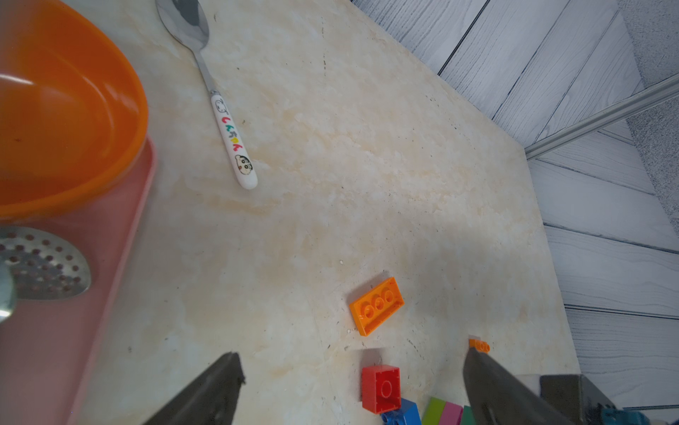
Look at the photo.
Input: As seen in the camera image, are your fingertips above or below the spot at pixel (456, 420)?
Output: Above.
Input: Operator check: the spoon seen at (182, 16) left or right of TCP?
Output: left
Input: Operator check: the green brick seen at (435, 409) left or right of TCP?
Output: right
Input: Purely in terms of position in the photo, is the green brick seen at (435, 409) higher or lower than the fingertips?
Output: Lower.
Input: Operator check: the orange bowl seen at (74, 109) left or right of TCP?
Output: left
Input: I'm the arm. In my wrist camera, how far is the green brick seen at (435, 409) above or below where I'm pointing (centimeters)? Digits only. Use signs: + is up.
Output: -19.6
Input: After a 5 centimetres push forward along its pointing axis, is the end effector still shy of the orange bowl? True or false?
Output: True.
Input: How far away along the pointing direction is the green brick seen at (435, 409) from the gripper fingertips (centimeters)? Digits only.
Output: 8.4
